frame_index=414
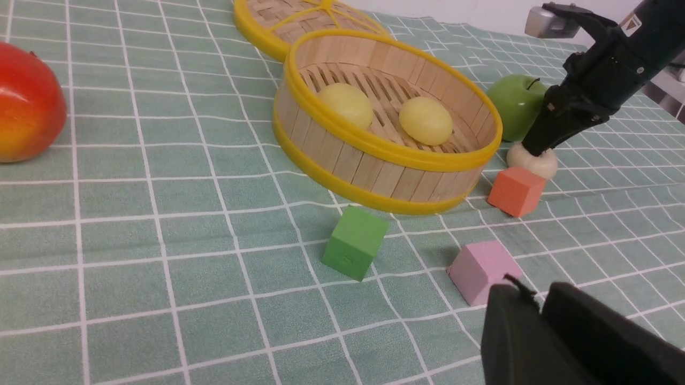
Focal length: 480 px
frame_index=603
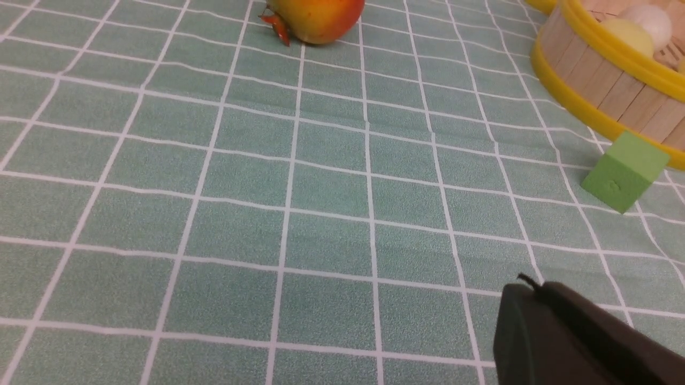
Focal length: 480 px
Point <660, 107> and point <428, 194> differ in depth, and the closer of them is point <428, 194>.
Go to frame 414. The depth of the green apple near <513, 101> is 0.541 metres.
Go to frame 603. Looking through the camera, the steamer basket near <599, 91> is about 0.382 metres away.
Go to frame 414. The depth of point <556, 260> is 0.449 metres.
